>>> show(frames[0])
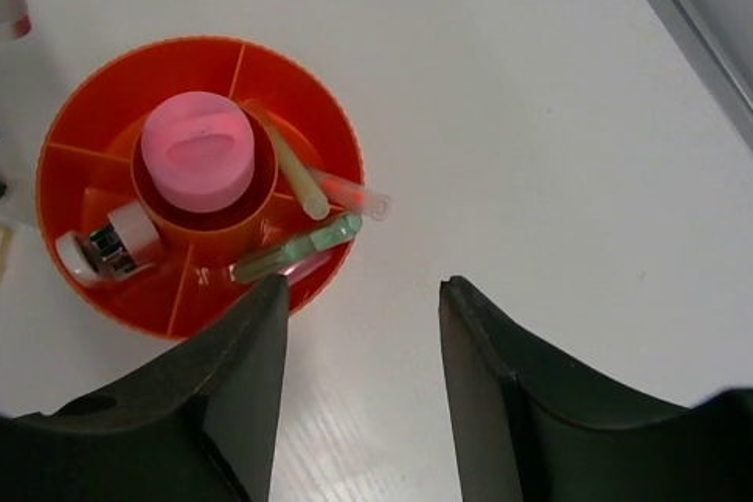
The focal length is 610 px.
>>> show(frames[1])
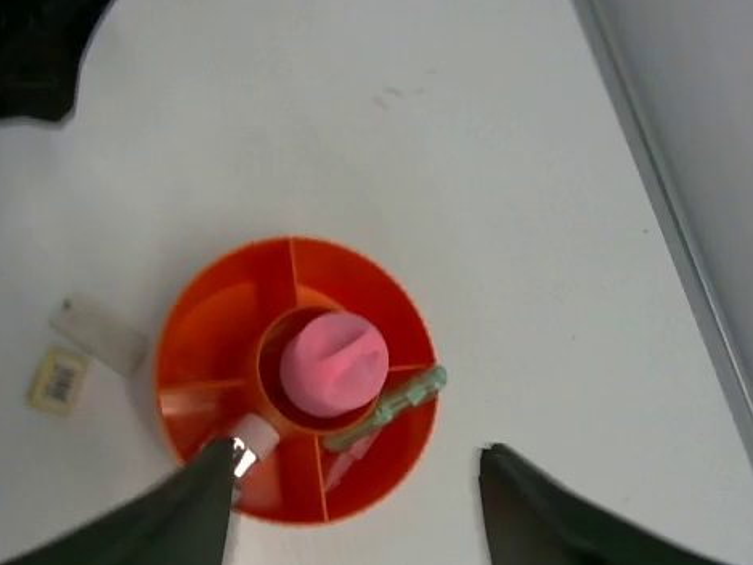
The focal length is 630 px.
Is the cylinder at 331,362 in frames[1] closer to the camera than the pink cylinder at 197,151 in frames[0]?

No.

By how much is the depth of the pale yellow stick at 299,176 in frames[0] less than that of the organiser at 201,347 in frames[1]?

3.4 inches.

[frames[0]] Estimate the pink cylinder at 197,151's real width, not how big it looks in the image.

1.6 inches.

